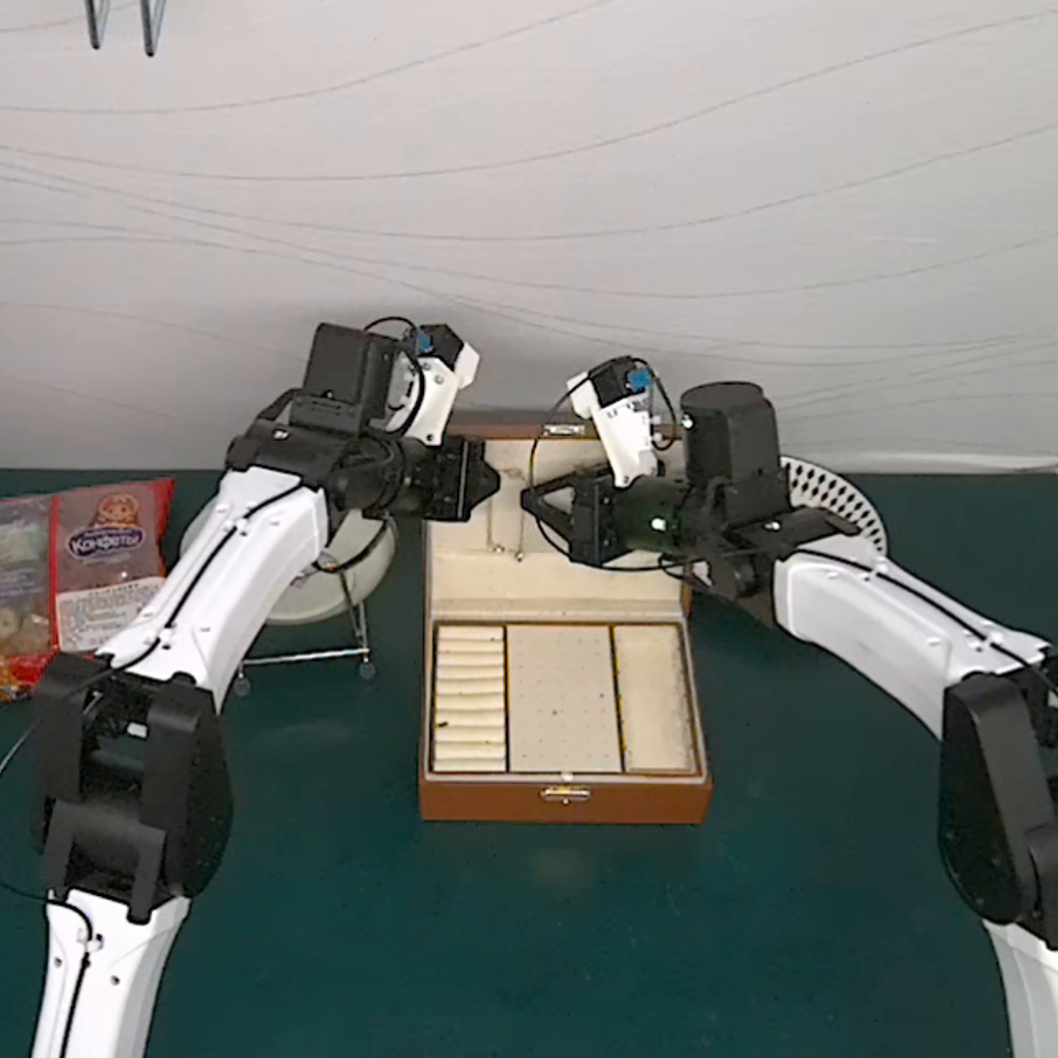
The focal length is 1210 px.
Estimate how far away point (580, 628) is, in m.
1.025
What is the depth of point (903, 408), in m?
1.202
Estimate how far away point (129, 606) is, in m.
1.080
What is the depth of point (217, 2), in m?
0.885
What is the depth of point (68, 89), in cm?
95.1
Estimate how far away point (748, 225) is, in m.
1.059
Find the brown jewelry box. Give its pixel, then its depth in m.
(562, 690), 0.999 m
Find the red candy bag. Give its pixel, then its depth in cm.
(38, 578), 109.5 cm
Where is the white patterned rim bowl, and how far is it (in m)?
(807, 486), 1.201 m
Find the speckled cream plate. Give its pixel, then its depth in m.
(352, 558), 0.904 m
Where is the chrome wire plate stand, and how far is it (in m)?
(362, 652), 1.068 m
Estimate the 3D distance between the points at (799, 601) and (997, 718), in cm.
17.6
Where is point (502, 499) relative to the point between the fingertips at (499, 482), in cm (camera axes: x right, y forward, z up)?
0.3, 0.8, -1.3
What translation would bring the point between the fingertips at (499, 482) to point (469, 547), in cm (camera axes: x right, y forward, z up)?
-2.4, 4.2, -5.2
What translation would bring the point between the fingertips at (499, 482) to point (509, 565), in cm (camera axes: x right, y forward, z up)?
1.0, 5.0, -6.7
